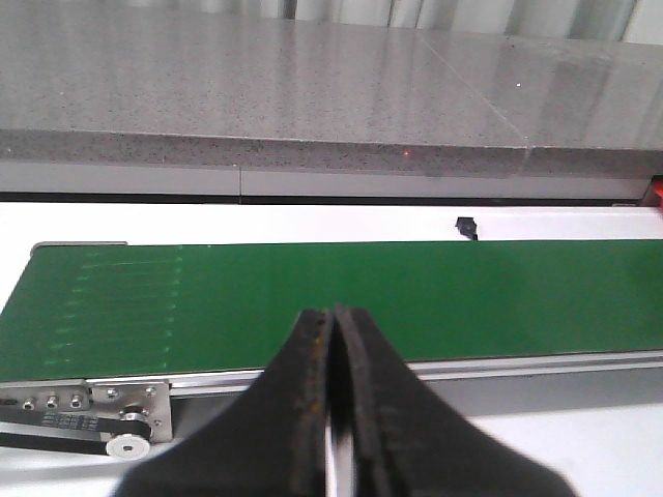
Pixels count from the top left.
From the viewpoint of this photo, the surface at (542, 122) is 73.6 centimeters away.
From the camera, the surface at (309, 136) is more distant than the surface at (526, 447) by 22.3 centimeters.
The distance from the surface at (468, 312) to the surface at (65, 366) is 30.8 centimeters.
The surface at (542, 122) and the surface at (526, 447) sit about 48.6 centimeters from each other.
